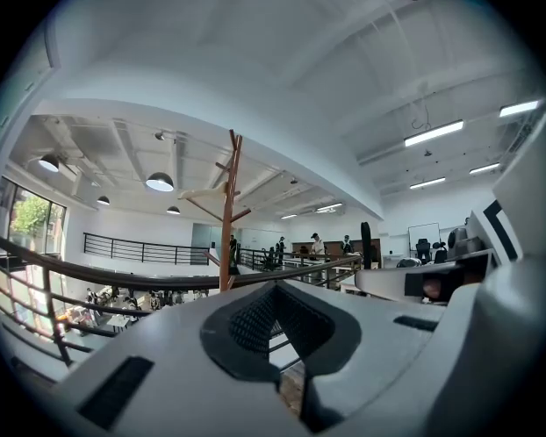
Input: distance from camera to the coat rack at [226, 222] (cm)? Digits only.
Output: 49.7
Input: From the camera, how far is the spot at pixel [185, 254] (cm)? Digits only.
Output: 535.5
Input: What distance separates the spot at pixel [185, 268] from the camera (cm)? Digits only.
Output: 518.1
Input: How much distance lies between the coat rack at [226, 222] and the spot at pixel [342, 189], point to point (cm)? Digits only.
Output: 226.5
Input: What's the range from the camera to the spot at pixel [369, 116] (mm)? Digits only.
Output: 1971
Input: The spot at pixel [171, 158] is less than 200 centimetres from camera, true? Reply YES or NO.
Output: NO
